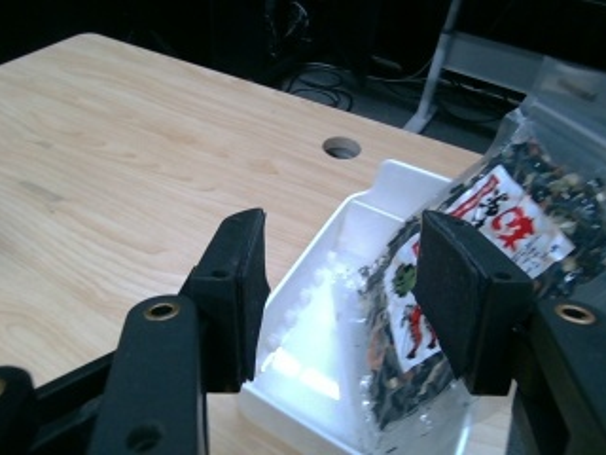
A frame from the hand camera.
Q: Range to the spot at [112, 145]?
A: 50.7 cm
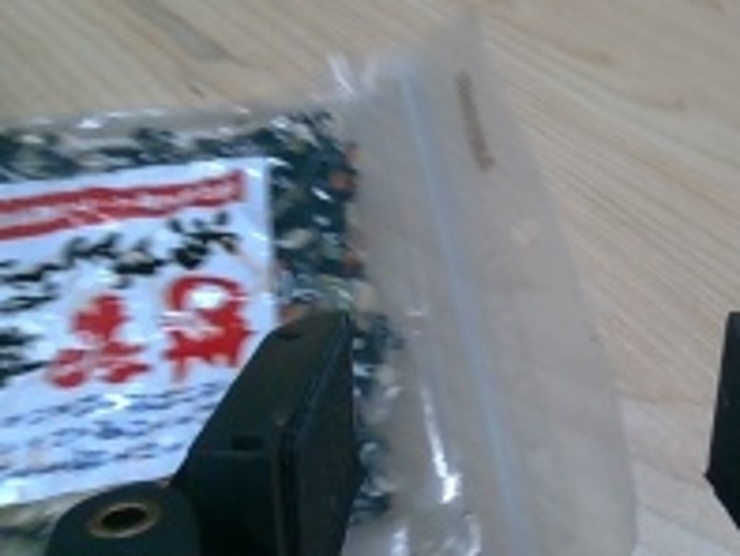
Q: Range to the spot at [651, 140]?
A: 26.8 cm
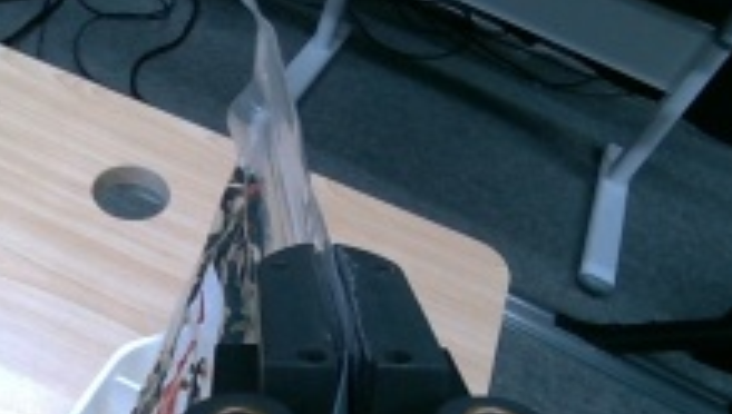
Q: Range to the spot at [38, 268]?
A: 39.1 cm
